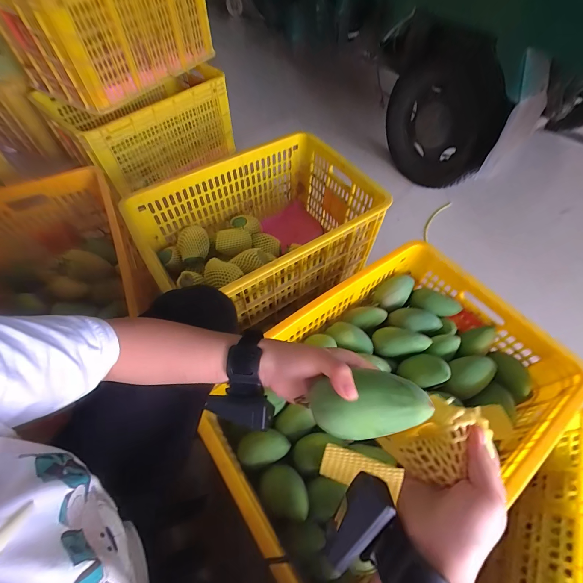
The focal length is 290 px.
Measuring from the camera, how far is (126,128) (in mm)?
924

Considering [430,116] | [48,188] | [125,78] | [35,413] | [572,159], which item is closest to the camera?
[35,413]

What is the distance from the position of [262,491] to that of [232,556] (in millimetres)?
92

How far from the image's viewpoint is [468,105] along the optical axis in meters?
0.944

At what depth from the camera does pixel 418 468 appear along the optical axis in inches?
10.25

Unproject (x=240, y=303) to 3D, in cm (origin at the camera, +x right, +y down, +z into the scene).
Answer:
(-11.8, 2.7, 67.4)

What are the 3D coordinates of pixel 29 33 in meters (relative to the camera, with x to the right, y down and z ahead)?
(-0.709, -0.699, 0.791)

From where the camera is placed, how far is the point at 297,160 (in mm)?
941

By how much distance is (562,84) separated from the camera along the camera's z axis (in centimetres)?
79.2

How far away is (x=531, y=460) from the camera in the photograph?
1.403 ft

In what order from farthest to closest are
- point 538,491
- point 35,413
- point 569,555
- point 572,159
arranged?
point 572,159 → point 538,491 → point 569,555 → point 35,413

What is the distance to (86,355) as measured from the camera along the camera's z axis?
0.922 feet

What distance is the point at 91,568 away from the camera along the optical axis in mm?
206

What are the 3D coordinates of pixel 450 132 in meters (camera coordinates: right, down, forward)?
(0.563, -0.563, 1.035)

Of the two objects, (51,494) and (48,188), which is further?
(48,188)

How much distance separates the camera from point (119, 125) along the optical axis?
89.3 centimetres

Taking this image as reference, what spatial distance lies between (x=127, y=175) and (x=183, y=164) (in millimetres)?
203

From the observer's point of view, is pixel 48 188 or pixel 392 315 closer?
pixel 392 315

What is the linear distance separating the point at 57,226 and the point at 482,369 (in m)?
1.105

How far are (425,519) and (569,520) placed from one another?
411 mm

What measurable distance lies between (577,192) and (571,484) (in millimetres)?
1616

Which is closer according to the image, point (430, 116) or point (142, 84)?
point (142, 84)

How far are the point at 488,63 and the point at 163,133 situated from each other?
102.1cm
